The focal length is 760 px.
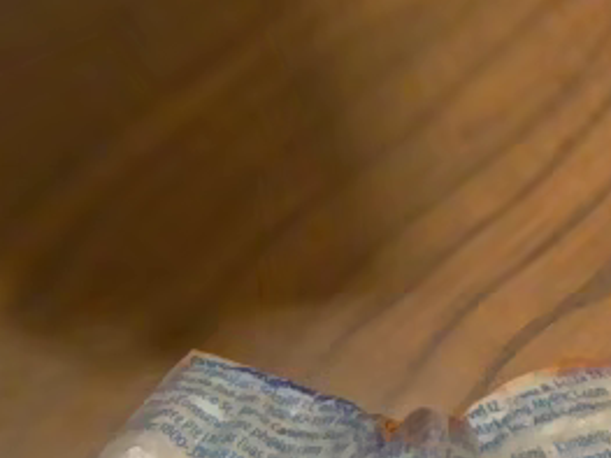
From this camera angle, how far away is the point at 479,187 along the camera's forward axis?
153mm

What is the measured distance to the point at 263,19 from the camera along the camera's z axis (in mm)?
145

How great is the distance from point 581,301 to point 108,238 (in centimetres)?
9.7

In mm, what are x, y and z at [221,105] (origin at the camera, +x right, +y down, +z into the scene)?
(-15, -23, 145)

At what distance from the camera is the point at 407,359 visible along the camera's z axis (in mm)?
153

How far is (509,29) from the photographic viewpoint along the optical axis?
153 millimetres

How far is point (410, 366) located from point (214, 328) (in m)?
0.040

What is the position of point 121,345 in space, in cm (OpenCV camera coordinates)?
(-3.4, 2.2, 14.5)

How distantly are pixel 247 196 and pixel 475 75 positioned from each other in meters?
0.052

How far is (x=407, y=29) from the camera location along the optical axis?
0.494 ft

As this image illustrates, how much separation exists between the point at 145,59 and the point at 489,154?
69 mm

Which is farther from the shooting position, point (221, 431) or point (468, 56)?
point (468, 56)

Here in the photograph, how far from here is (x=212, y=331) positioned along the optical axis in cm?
14.7

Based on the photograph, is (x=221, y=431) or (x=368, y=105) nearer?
(x=221, y=431)

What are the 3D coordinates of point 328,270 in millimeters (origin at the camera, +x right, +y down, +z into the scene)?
(5, 8, 149)

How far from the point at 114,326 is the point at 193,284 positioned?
0.016 metres

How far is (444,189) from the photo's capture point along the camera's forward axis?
0.501 feet

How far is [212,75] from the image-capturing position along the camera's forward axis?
0.474 feet

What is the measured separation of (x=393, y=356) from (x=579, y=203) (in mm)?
51

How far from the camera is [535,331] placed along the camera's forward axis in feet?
0.511
